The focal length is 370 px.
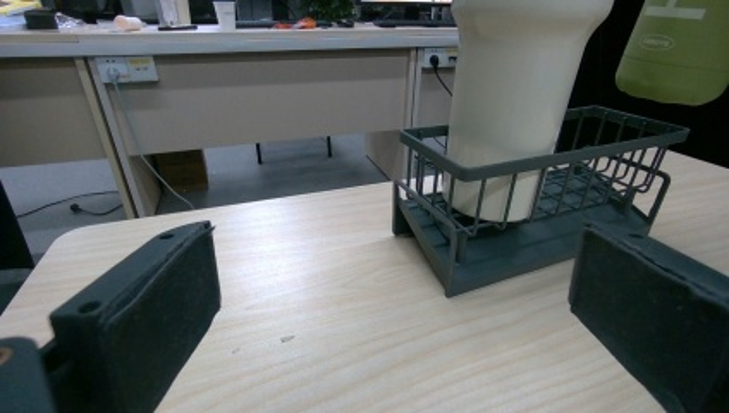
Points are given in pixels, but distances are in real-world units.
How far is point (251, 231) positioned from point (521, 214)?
24.6 cm

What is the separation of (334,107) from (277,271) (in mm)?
1334

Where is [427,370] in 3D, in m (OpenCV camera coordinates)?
(0.038, 0.101, 0.228)

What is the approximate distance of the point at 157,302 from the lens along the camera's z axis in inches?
2.63

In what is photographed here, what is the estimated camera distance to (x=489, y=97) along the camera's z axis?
9.72 inches

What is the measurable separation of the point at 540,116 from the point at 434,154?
0.074m

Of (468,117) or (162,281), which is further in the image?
(468,117)

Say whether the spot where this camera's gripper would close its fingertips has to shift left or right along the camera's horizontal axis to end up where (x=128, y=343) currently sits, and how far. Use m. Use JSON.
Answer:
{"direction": "left", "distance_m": 0.047}

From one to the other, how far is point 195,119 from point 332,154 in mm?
1023

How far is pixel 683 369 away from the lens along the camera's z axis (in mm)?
66

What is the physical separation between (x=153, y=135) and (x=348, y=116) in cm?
75.3

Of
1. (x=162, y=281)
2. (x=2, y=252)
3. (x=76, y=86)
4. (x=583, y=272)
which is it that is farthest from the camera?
(x=76, y=86)

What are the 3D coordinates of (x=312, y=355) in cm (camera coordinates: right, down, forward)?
(-3.3, 9.5, 23.7)

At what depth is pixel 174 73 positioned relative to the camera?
129.1cm

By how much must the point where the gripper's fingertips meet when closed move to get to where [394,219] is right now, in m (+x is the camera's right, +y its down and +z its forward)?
(0.019, 0.004, 0.236)

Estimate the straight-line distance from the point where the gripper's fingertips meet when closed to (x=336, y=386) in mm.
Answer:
145

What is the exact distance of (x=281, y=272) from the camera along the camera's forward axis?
310 mm

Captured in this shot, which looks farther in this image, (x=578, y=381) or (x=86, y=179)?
(x=86, y=179)

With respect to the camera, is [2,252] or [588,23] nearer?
[588,23]

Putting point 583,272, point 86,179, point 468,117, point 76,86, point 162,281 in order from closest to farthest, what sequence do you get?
point 162,281, point 583,272, point 468,117, point 76,86, point 86,179

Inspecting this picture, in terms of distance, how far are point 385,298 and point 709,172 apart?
523mm

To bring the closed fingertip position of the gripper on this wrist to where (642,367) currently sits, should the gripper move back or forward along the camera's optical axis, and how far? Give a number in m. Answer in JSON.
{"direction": "back", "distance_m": 0.039}

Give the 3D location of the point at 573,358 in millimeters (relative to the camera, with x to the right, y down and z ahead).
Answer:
(133, 97, 236)

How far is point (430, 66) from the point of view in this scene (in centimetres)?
158.8

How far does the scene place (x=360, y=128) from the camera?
1648 millimetres

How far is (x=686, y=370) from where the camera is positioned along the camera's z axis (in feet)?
0.214

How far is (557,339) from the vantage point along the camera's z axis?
0.250 m
